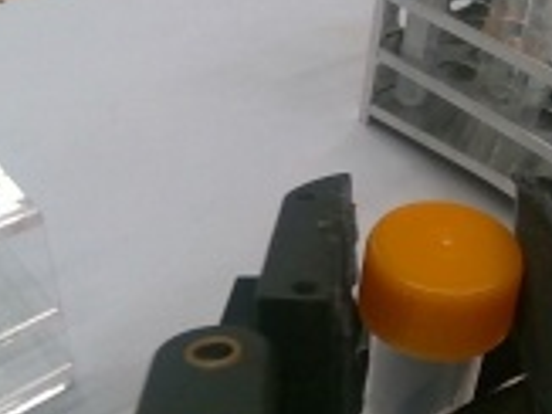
[request] What's the range from the camera to the orange cap seen at (x=441, y=276)?
1) 8.7 centimetres
2) 14.4 centimetres
3) 5.3 centimetres
[reply] 1)
[request] Less than 6.9 centimetres from the camera: is that where the spot at (x=431, y=259) is?
1) No
2) Yes
[reply] 1)
[request] Tell me: the spot at (x=245, y=79) or the spot at (x=38, y=317), which is nearer the camera?
1) the spot at (x=38, y=317)
2) the spot at (x=245, y=79)
[reply] 1)
[request] Figure out whether the spot at (x=5, y=290) or the spot at (x=408, y=164) is nearer the camera.
1) the spot at (x=408, y=164)
2) the spot at (x=5, y=290)
[reply] 2)
[request] Give the depth of the spot at (x=431, y=378) relative to the camera.
1) 4.4 centimetres
2) 2.1 centimetres
3) 9.3 centimetres
[reply] 3)
[request] Looking at this photo, what's the depth of the spot at (x=76, y=222)?
1) 60.6 centimetres
2) 30.1 centimetres
[reply] 2)
[request] If I drew a straight line from the spot at (x=5, y=290) to the orange cap seen at (x=441, y=276), how long would it be?
1) 16.3 centimetres
2) 27.0 centimetres
[reply] 1)
[request] Using depth, how far is the spot at (x=76, y=222) from the spot at (x=431, y=259)?
1) 23.3 centimetres
2) 43.0 centimetres
3) 146.5 centimetres
4) 79.3 centimetres
[reply] 1)
